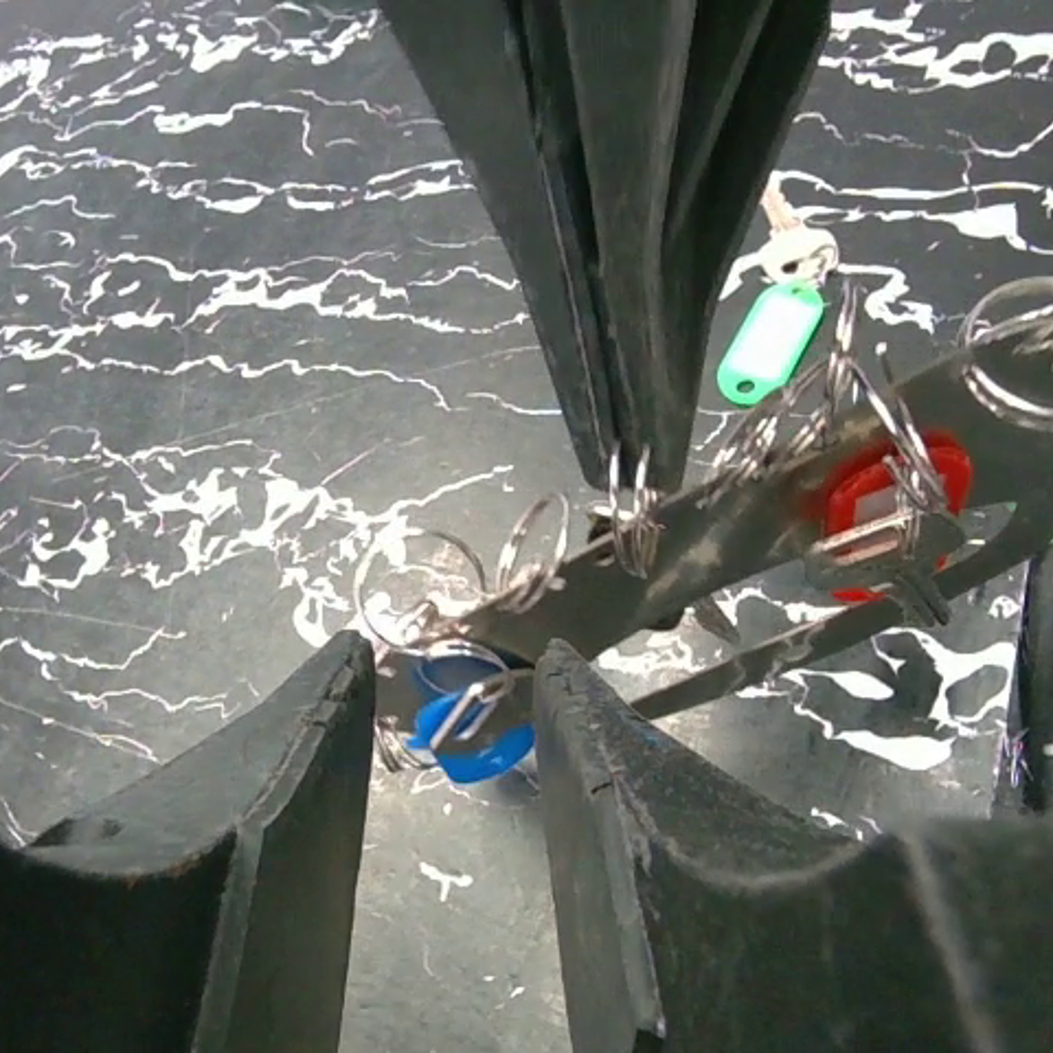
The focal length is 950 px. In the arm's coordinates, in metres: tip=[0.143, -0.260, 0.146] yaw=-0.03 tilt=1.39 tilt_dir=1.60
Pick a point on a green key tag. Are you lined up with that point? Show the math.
Green key tag: pixel (782, 319)
Spot straight below the gripper: (610, 824)
Error right in the picture ≈ 0.069 m
Error up in the picture ≈ 0.158 m
Picture right, in the arm's axes = (cos(yaw), sin(yaw)) = (cos(-0.03), sin(-0.03)) = (1.000, -0.030)
Picture up, in the arm's axes = (-sin(yaw), cos(yaw)) = (0.030, 1.000)
Move = error right × picture right + error up × picture up = 0.069 × (1.000, -0.030) + 0.158 × (0.030, 1.000) = (0.074, 0.156) m
Goal = tip + move = (0.143, -0.260) + (0.074, 0.156) = (0.217, -0.104) m
Length of the move = √(0.074² + 0.156²) = 0.173 m
Lined up (within 0.02 m)? 0.173 ≥ 0.02, so no
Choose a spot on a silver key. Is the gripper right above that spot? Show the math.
Silver key: pixel (795, 257)
Spot straight below the gripper: (610, 824)
Error right in the picture ≈ 0.078 m
Error up in the picture ≈ 0.183 m
Picture right, in the arm's axes = (cos(yaw), sin(yaw)) = (cos(-0.03), sin(-0.03)) = (1.000, -0.030)
Picture up, in the arm's axes = (-sin(yaw), cos(yaw)) = (0.030, 1.000)
Move = error right × picture right + error up × picture up = 0.078 × (1.000, -0.030) + 0.183 × (0.030, 1.000) = (0.083, 0.181) m
Goal = tip + move = (0.143, -0.260) + (0.083, 0.181) = (0.226, -0.079) m
Length of the move = √(0.083² + 0.181²) = 0.199 m
Lined up (within 0.02 m)? 0.199 ≥ 0.02, so no
